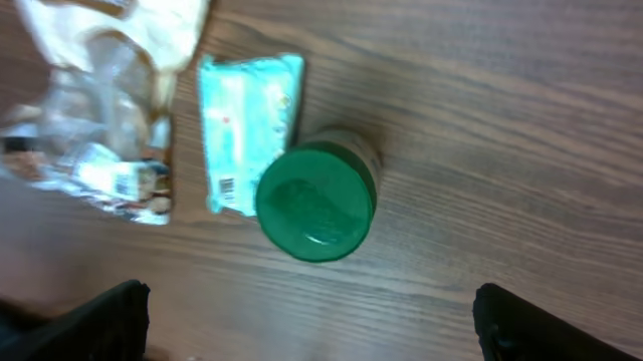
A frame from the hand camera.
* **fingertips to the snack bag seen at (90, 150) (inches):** 10
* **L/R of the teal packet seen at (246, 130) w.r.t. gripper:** left
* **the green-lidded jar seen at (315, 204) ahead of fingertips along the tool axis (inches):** 3
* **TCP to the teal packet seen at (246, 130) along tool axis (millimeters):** 154
